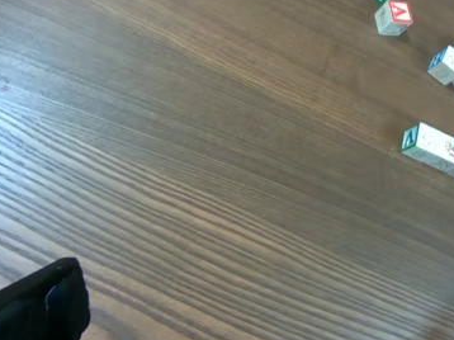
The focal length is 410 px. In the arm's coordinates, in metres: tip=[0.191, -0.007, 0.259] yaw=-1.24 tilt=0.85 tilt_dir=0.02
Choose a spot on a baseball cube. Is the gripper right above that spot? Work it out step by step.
Baseball cube: pixel (393, 14)
Spot straight below the gripper: (173, 280)
Offset right in the picture ≈ 0.220 m
Offset up in the picture ≈ 0.296 m
Picture right, in the arm's axes = (cos(yaw), sin(yaw)) = (cos(-1.24), sin(-1.24)) = (0.325, -0.946)
Picture up, in the arm's axes = (-sin(yaw), cos(yaw)) = (0.946, 0.325)
Move = offset right * picture right + offset up * picture up = 0.220 * (0.325, -0.946) + 0.296 * (0.946, 0.325) = (0.352, -0.112) m
New position = tip + move = (0.191, -0.007) + (0.352, -0.112) = (0.543, -0.119) m
Length of the move = sqrt(0.352^2 + (-0.112)^2) = 0.369 m
Lined up (within 0.02 m)? 0.369 >= 0.02, so no
